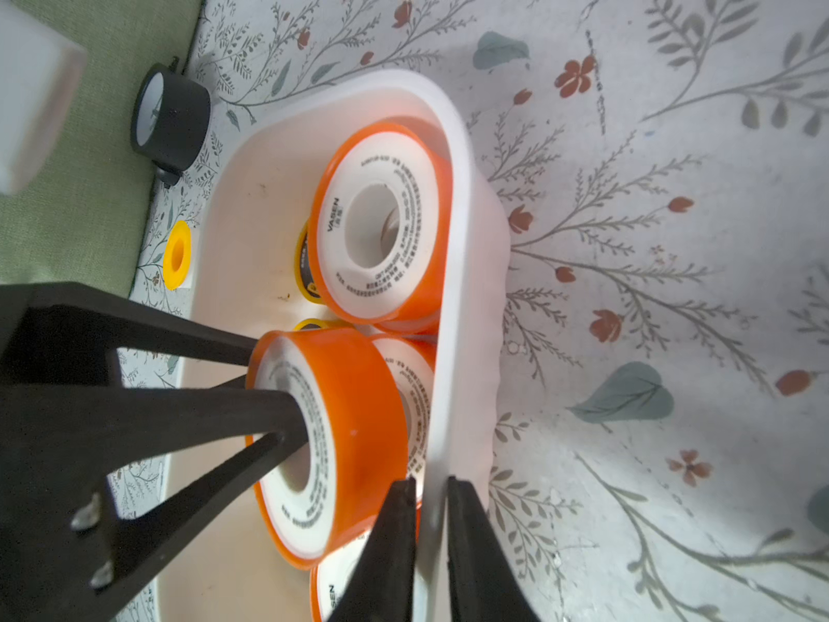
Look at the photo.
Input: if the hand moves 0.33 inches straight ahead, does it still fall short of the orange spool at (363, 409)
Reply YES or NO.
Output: YES.
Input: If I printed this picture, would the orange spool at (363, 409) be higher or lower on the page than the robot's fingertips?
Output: In the picture, the orange spool at (363, 409) appears higher than the robot's fingertips.
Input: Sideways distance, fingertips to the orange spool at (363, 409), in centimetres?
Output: 2.1 centimetres to the left, approximately.
